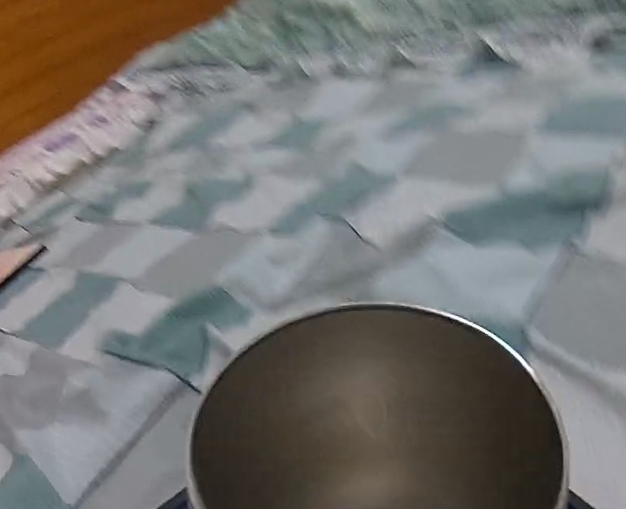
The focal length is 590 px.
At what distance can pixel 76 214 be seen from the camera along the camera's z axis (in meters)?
0.79

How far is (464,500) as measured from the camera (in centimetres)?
12.5

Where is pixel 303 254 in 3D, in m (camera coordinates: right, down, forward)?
(-0.007, 0.000, 0.450)

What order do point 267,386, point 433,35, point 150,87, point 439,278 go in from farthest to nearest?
point 150,87 > point 433,35 > point 439,278 > point 267,386

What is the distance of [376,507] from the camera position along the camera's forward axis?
136 millimetres

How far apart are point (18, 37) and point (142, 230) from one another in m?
1.07

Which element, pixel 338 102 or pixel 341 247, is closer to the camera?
pixel 341 247

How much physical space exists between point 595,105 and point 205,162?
50.0 cm

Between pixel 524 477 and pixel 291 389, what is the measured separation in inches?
2.18

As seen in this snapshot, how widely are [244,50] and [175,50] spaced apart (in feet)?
0.57

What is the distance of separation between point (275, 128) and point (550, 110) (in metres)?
0.39

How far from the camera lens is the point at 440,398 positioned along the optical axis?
0.13 m

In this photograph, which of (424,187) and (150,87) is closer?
(424,187)

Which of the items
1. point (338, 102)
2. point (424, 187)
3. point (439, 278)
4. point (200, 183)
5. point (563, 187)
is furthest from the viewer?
point (338, 102)

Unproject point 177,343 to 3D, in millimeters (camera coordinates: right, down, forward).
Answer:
(-91, 57, 379)

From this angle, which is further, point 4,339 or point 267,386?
point 4,339

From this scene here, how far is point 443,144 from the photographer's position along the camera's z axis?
572 millimetres

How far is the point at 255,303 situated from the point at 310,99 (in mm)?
548

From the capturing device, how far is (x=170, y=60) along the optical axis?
125.9 centimetres

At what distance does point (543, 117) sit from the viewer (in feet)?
1.85

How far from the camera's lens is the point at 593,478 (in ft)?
0.67

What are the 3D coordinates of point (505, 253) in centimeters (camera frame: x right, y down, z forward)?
(12.5, -0.3, 36.8)

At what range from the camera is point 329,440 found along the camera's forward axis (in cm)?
13.4
